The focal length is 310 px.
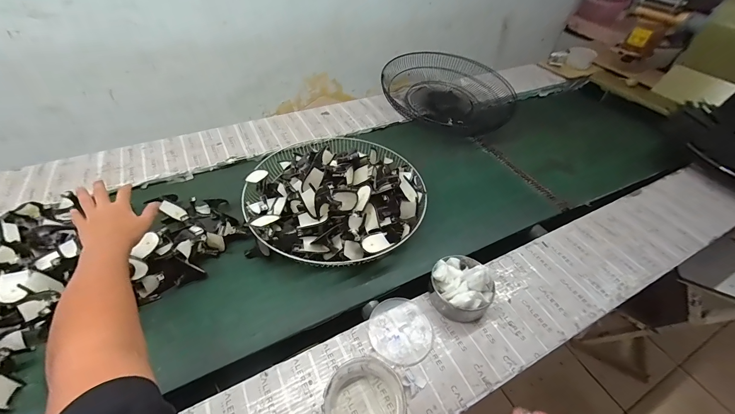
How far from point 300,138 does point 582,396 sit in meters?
1.580

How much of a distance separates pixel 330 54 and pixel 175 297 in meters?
1.662

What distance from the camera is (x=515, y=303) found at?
2.049 feet

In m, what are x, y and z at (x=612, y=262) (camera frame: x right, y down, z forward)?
(0.564, 0.128, 0.711)

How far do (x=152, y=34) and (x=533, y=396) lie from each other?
94.42 inches

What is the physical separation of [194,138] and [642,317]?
70.06 inches

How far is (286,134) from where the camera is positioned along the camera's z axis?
3.298 ft

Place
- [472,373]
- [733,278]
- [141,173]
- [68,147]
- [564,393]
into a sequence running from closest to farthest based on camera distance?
[472,373] → [141,173] → [733,278] → [564,393] → [68,147]

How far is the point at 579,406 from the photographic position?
130.7 cm

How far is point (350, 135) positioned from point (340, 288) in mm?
574

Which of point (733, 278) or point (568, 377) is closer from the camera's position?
point (733, 278)

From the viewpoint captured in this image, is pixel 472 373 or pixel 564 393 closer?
pixel 472 373

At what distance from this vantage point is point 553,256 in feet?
2.335

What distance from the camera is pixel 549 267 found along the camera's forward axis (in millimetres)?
694

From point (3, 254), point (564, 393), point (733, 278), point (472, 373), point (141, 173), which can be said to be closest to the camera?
point (472, 373)

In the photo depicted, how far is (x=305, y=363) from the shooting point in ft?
1.734

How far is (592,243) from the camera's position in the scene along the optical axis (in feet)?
2.466

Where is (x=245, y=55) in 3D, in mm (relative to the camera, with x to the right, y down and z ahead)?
(-674, -839, 1709)

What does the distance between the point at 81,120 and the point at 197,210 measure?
4.267 feet

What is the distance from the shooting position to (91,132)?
1555 millimetres

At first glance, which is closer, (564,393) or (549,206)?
(549,206)

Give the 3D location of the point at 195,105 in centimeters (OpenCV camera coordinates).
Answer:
(-96.8, -57.3, 173.8)

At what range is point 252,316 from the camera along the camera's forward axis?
60.3 centimetres
